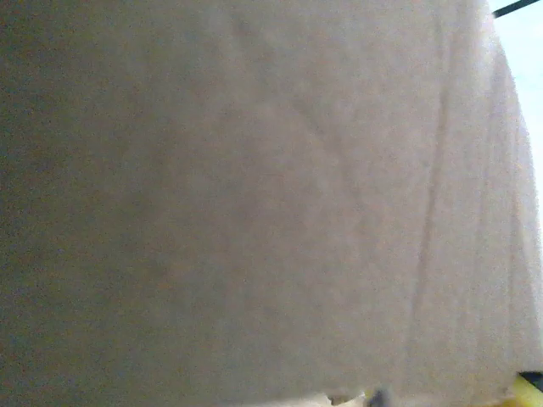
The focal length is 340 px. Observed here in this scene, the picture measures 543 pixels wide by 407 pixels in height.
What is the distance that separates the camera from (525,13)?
0.121m
